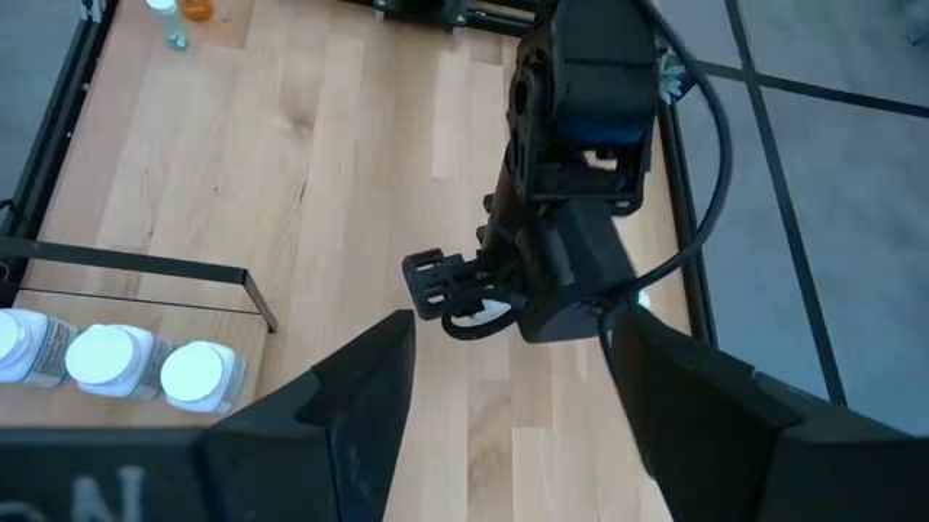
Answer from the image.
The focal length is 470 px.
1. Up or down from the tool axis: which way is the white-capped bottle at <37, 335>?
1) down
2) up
1)
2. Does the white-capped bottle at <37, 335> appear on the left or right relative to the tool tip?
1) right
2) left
2)
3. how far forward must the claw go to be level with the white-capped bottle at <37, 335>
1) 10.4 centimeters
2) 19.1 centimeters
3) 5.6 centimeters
2)
